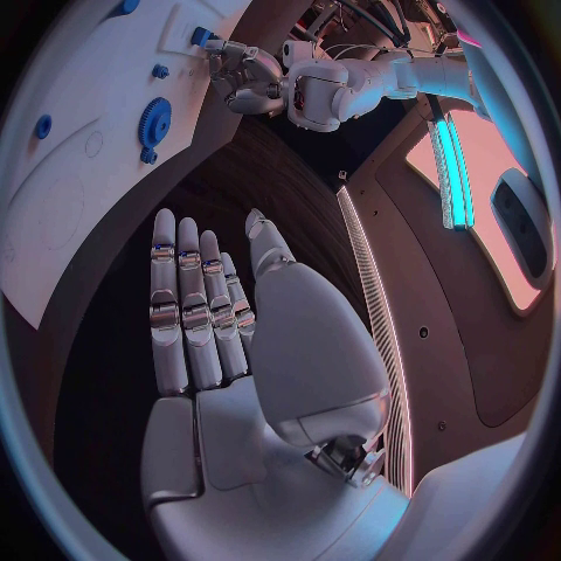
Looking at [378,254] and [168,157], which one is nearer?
[168,157]

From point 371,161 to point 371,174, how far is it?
0.289 meters

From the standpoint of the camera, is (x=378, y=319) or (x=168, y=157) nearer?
(x=168, y=157)

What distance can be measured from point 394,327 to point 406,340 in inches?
7.07

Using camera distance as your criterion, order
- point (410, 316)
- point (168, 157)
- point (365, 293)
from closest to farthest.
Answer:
point (168, 157), point (410, 316), point (365, 293)

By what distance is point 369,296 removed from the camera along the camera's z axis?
5.711ft

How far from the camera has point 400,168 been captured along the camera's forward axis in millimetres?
1704

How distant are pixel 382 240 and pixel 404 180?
33.01 inches

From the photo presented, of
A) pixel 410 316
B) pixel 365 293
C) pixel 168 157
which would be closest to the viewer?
pixel 168 157

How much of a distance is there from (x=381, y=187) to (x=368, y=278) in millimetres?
1240

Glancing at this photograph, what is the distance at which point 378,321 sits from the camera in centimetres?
154.5

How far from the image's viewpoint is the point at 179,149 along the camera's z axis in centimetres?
25.1

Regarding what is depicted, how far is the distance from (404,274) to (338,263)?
2.720 feet

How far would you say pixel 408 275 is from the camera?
1385mm

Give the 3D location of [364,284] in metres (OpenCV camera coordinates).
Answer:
(1.145, 0.046, 1.861)

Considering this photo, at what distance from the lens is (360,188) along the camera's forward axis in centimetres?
236.6

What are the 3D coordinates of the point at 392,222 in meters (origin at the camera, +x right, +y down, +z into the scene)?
(1.551, -0.619, 1.709)

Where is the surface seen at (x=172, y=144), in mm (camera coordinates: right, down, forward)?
(-199, -209, 217)

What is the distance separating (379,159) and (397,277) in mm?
1835

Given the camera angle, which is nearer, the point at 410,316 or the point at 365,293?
the point at 410,316

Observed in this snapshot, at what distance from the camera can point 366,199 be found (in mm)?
2201

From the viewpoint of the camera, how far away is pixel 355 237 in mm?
2205

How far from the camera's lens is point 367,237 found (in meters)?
2.033
